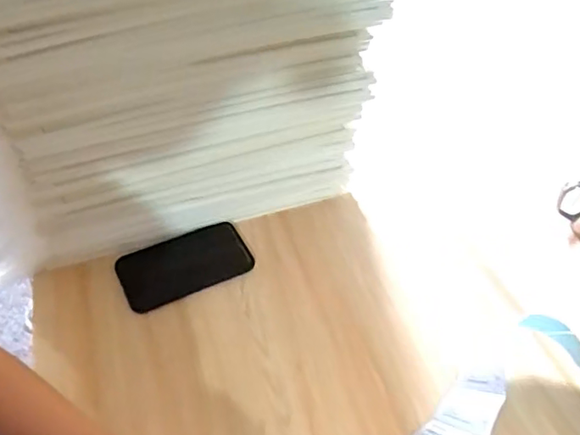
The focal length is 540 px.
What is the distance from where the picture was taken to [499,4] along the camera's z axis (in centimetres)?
113.9

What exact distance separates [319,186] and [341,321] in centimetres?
17.0

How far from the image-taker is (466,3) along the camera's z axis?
1142 mm

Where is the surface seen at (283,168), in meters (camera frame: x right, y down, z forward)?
(-0.010, -0.061, 0.655)

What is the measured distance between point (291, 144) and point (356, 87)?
9.8cm

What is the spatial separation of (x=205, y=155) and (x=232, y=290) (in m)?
0.159

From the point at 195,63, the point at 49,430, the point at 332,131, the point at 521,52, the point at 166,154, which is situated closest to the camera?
the point at 49,430

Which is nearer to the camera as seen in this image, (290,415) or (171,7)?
(171,7)

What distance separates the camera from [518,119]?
4.061ft

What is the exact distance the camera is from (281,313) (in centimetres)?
62.8

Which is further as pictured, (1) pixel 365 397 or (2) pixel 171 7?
(1) pixel 365 397

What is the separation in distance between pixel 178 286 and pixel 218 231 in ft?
0.289

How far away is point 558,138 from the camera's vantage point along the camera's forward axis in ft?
4.017

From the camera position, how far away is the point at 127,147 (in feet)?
1.696

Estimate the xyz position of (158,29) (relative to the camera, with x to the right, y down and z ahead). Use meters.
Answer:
(-0.113, -0.161, 0.436)

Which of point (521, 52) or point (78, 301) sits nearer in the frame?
point (78, 301)

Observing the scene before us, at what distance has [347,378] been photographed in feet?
1.932

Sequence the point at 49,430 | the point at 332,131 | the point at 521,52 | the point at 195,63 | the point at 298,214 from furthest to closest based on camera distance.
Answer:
1. the point at 521,52
2. the point at 298,214
3. the point at 332,131
4. the point at 195,63
5. the point at 49,430

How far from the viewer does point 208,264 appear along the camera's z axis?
0.642 metres

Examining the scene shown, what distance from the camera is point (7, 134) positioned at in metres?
0.447

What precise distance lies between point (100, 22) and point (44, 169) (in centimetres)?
17.0

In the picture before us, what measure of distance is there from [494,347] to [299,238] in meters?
0.243

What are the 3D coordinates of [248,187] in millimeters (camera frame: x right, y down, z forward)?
(-53, -37, 653)
